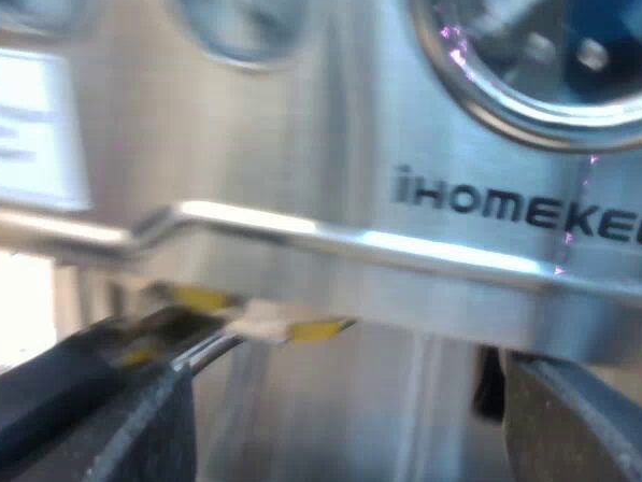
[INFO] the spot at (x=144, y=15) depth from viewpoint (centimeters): 9
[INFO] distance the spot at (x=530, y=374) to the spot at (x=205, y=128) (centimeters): 6
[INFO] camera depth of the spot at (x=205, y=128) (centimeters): 10
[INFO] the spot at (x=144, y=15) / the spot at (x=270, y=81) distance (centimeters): 2
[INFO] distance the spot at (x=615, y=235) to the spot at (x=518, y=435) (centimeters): 4
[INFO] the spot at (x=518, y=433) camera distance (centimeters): 11
